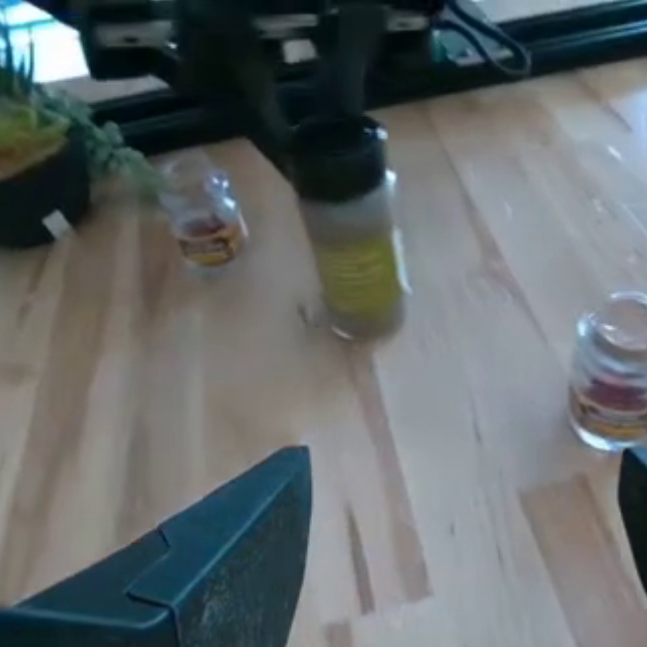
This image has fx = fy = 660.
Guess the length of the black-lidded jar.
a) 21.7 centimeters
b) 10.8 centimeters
b

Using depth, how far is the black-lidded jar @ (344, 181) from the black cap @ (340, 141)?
1.8 centimeters.

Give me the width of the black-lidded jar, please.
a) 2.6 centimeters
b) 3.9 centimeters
b

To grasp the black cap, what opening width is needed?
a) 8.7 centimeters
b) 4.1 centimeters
b

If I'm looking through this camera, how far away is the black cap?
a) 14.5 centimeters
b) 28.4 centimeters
b

